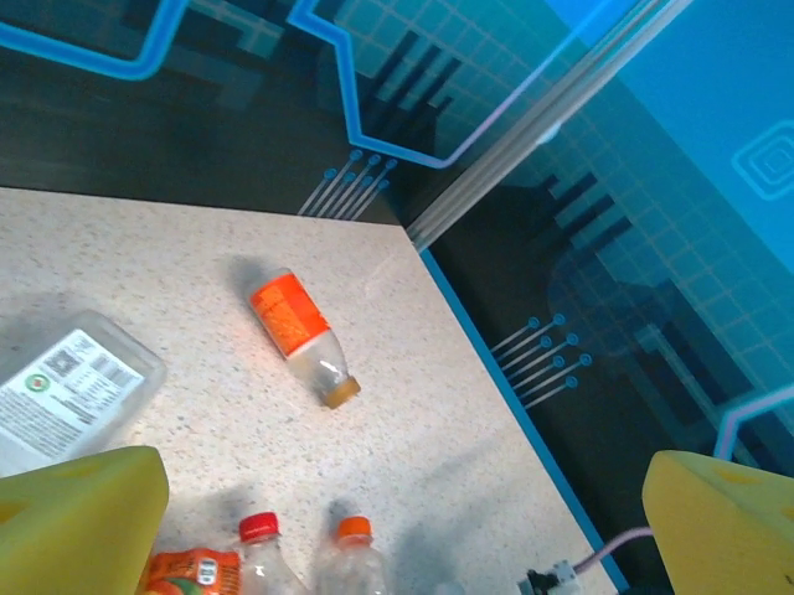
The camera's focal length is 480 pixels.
Question: sideways move needed to align with the small bottle at (279,300) in cm?
Answer: 13.0cm to the left

Question: Which way should I jog the tool to line it up with the orange cap at (354,526), left or right?
Answer: left

Question: From the camera, how far is the orange cap at (354,526) in cm?
Answer: around 43.1cm

